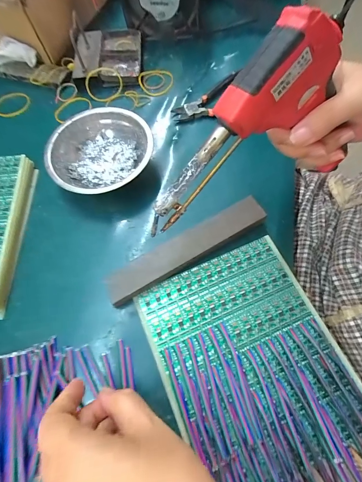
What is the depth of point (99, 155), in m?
0.296
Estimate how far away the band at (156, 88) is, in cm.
39.5
